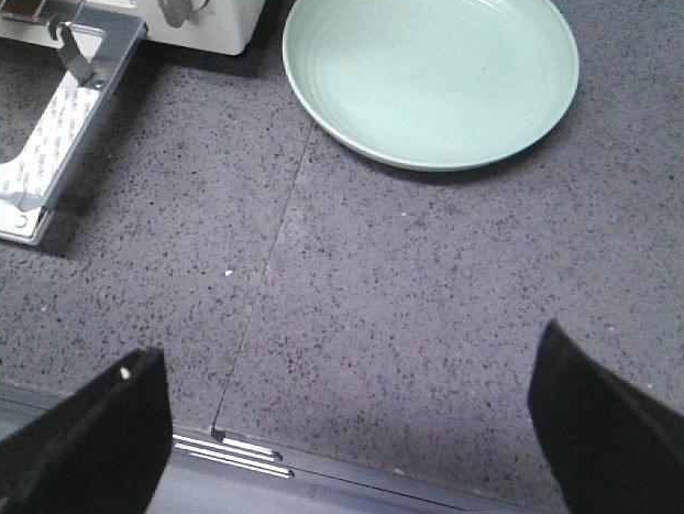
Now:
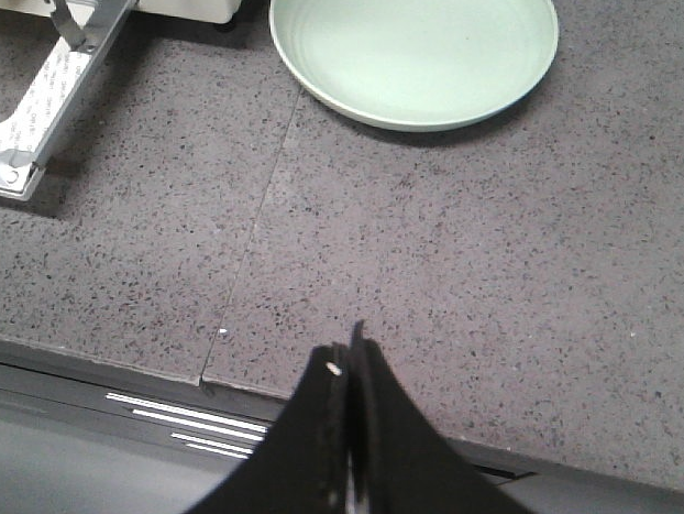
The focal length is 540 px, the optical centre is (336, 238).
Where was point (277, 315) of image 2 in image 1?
[290, 362]
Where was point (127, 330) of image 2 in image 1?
hidden
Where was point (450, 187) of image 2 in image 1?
[465, 228]
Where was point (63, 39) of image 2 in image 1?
[70, 73]
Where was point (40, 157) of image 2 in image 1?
[49, 201]
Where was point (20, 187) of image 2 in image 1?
[29, 232]
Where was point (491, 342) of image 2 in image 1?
[506, 393]
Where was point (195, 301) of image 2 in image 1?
[206, 346]
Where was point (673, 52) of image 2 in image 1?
out of view
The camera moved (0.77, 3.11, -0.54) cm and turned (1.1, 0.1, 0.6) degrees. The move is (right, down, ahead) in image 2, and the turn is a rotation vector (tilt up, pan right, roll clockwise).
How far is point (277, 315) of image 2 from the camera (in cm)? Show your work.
Same point in image 1: (290, 362)
Lens distortion: small
With the camera's turn undone = (290, 362) rotated by (-1.1, -0.1, -0.6) degrees = (290, 373)
Parallax in y = 373 − 315 = 58 px
Pixels from centre = 373 − 238 = 135 px
Depth = (focal length × move down − pixels from centre × move ahead) ÷ parallax = (540 × 3.11 − 135 × (-0.54)) ÷ 58 = (1679.4 − (-72.9)) ÷ 58 = 1752.3 ÷ 58 = 30.2 cm
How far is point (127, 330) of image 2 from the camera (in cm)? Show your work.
Same point in image 1: hidden, so can't triangulate
Depth ≈ 29.1 cm
